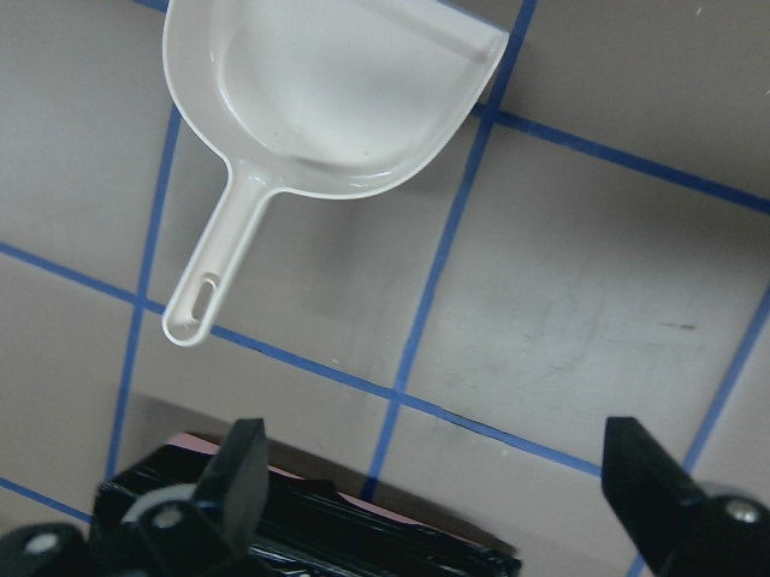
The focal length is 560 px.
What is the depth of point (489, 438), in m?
0.469
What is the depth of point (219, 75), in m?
0.434
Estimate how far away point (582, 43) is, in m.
0.395
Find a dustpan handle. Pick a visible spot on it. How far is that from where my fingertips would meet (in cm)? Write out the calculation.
Where the fingertips would meet: pixel (435, 423), depth: about 15.9 cm
Dustpan handle: pixel (201, 289), depth: about 39.9 cm
Forward = object depth - fingertip depth = 39.9 - 15.9 = 24.0 cm
Right of the fingertips: about -14.9 cm
Down from the fingertips: about -3.7 cm
Straight-line distance = sqrt(forward^2 + right^2 + down^2) = sqrt(24.0^2 + (-14.9)^2 + (-3.7)^2) = 28.5 cm
